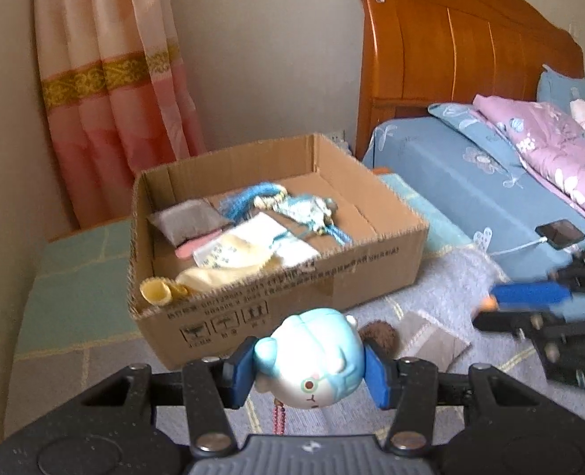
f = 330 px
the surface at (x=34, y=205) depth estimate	0.431 meters.
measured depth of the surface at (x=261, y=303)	0.241 meters.
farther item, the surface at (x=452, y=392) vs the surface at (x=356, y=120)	The surface at (x=356, y=120).
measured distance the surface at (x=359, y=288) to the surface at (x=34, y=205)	0.526 meters.
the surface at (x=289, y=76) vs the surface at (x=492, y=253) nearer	The surface at (x=492, y=253).
